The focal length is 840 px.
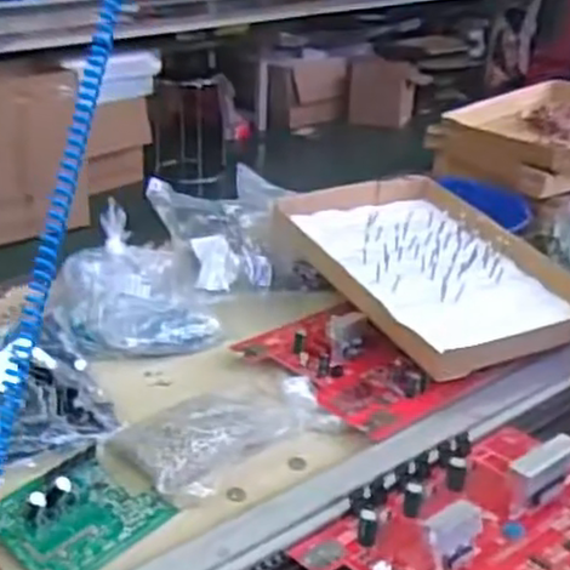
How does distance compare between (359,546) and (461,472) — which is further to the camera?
(461,472)

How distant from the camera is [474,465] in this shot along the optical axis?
75.2 centimetres

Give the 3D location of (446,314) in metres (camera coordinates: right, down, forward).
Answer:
(0.162, 0.032, 0.874)

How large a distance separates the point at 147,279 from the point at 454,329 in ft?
1.177

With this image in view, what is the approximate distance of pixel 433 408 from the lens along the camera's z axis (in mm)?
827

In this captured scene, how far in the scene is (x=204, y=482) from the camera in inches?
27.89

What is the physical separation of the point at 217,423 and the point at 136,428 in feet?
0.244

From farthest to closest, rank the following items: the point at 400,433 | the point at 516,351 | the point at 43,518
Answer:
the point at 516,351 → the point at 400,433 → the point at 43,518

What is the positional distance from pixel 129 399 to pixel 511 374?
39.7cm

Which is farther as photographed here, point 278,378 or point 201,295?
point 201,295

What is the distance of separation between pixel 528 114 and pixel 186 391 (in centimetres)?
88.3

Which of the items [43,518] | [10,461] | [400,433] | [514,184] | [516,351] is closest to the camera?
[43,518]

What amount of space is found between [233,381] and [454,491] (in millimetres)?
252

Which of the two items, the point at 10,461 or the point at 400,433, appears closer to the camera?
the point at 10,461

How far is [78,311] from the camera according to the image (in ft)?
2.955

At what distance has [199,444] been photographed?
723mm

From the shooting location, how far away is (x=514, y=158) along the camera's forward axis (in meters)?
1.240

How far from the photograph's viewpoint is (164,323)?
89.7 centimetres

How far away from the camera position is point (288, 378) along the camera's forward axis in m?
0.817

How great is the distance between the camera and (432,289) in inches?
36.71

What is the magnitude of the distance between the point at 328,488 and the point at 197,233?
1.543ft

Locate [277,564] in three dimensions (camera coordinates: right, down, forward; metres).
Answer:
(-0.006, 0.221, 0.648)

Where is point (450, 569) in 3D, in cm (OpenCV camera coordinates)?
(12.5, 21.6, 63.8)
